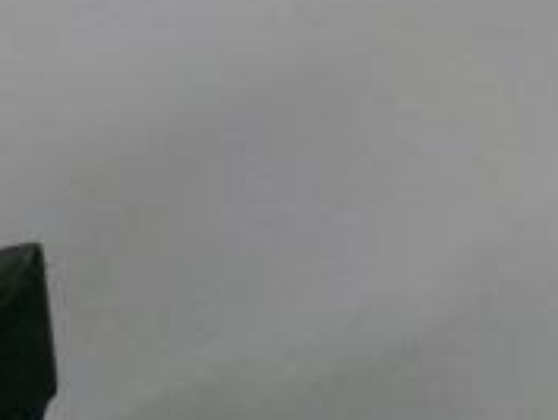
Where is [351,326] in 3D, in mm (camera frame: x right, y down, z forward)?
(15, 24, 140)

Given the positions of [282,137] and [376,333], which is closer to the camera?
[376,333]

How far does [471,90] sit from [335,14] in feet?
0.144

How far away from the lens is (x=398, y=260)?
0.486 feet

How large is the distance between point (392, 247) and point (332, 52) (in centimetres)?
6.1

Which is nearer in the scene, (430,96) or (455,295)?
(455,295)

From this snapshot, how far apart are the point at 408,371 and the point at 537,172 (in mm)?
60

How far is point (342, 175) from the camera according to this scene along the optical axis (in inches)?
6.34

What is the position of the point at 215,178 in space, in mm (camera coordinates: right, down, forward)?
(-15, -7, 161)

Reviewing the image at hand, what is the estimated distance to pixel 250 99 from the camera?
17.4 cm

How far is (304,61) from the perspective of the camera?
0.182m

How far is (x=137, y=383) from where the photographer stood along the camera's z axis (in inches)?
5.26

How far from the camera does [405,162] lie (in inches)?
6.41

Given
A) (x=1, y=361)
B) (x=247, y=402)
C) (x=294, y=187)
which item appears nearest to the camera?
(x=1, y=361)

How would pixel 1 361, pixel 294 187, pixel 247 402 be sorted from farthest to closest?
pixel 294 187, pixel 247 402, pixel 1 361

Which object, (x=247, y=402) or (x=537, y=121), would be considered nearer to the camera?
(x=247, y=402)

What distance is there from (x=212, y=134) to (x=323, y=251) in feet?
0.138

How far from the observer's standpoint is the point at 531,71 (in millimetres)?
179

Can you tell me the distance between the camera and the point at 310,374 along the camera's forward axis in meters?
0.134

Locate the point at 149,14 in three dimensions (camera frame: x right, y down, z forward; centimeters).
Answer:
(-3.6, -5.4, 19.2)

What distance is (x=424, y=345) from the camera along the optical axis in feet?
0.450

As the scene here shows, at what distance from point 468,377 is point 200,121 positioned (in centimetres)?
8.7

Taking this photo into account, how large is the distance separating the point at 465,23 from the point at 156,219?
0.332ft
